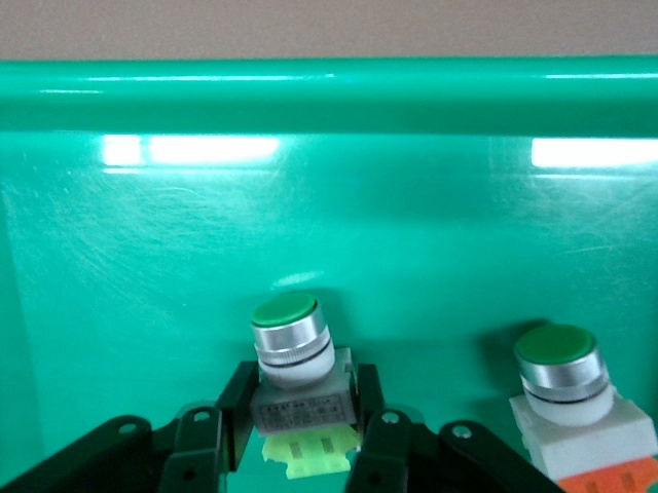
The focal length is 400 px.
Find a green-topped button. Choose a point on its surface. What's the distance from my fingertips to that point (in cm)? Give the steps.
Where the fingertips would meet: pixel (307, 401), depth ≈ 16.4 cm
Green-topped button: pixel (291, 307), depth ≈ 14.5 cm
Ahead = object depth - fingertip depth = 14.5 - 16.4 = -1.9 cm
Right of the fingertips ≈ -0.4 cm
Down from the fingertips ≈ -4.2 cm
Straight-line distance = sqrt(ahead^2 + right^2 + down^2) = sqrt((-1.9)^2 + (-0.4)^2 + (-4.2)^2) = 4.6 cm
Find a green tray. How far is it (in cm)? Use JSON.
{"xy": [460, 202], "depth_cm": 14.7}
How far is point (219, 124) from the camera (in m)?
0.145
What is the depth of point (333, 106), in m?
0.128
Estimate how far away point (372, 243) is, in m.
0.153
